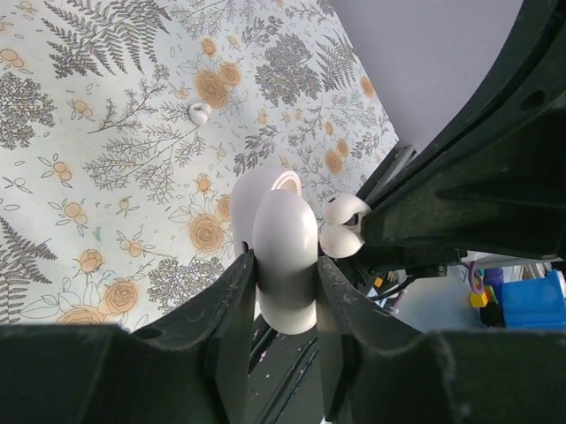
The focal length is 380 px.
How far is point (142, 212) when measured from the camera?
1.164 feet

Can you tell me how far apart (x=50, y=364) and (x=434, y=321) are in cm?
74.4

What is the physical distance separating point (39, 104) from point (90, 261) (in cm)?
13.5

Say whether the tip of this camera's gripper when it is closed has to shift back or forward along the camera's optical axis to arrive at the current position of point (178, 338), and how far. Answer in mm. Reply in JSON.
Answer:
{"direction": "back", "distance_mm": 78}

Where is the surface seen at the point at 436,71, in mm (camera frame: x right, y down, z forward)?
(280, -255, 686)

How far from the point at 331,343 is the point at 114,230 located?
11.50 inches

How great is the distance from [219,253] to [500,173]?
0.995 feet

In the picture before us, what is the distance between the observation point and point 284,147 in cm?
51.1

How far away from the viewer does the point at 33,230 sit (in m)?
0.291

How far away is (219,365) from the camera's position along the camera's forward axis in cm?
6.9

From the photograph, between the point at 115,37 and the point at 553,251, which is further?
the point at 115,37

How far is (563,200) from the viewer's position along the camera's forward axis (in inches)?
5.62

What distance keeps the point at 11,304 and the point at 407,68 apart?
0.696m

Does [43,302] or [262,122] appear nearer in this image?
[43,302]

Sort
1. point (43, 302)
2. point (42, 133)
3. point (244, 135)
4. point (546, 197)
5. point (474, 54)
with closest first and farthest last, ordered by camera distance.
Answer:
1. point (546, 197)
2. point (43, 302)
3. point (42, 133)
4. point (244, 135)
5. point (474, 54)

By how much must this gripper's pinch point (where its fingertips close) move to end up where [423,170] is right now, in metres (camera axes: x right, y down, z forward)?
(0.056, -0.037, 0.003)

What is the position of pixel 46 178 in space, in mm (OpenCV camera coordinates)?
(-189, -26, 305)

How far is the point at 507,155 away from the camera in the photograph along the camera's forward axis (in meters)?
0.144

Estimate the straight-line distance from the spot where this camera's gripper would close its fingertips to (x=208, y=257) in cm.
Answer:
25.6

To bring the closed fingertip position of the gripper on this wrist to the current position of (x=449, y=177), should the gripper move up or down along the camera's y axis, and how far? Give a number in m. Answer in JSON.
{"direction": "up", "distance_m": 0.034}

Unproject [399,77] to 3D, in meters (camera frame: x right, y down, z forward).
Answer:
(0.223, -0.258, 0.724)

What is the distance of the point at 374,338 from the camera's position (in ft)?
0.235

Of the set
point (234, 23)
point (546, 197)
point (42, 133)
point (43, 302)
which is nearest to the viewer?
point (546, 197)

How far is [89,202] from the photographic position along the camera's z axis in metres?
0.324

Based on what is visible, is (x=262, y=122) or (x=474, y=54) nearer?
(x=262, y=122)

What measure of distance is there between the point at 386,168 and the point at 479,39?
0.260 m

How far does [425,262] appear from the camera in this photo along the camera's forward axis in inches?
18.63
